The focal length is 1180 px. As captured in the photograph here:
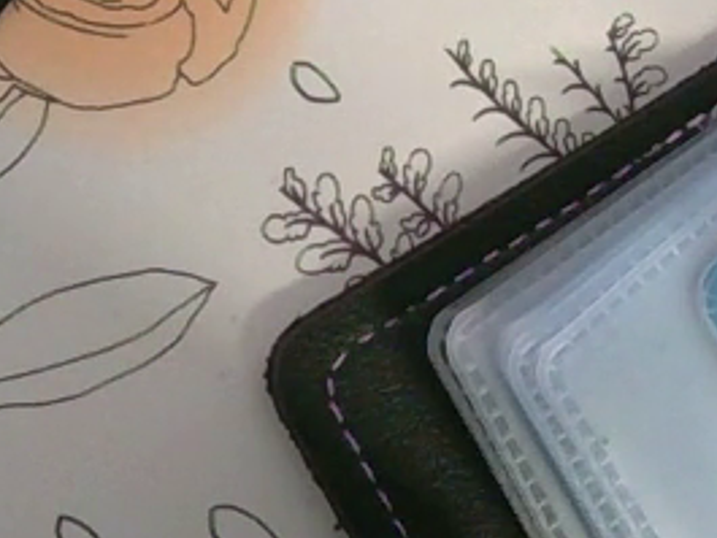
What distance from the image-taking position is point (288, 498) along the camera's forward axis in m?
0.097

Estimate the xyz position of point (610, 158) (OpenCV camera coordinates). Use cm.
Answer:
(2.3, -1.0, 10.4)

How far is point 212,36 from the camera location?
9.3cm

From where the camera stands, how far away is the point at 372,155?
0.099 meters

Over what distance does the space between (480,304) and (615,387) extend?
1.3cm

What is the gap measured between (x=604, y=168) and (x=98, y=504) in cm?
5.1

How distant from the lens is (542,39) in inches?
4.09

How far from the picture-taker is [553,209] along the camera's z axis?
0.101 metres

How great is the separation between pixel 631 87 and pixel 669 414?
0.031 metres

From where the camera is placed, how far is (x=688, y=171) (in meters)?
0.099

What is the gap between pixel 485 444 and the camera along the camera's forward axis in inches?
3.66

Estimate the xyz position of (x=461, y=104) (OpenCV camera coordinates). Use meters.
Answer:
(0.009, -0.014, 0.101)

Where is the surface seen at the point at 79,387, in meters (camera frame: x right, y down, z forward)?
(-0.021, 0.009, 0.091)

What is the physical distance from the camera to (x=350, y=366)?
92mm

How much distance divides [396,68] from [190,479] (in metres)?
0.038

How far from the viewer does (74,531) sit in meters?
0.091

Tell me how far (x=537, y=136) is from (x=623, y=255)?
0.015 m
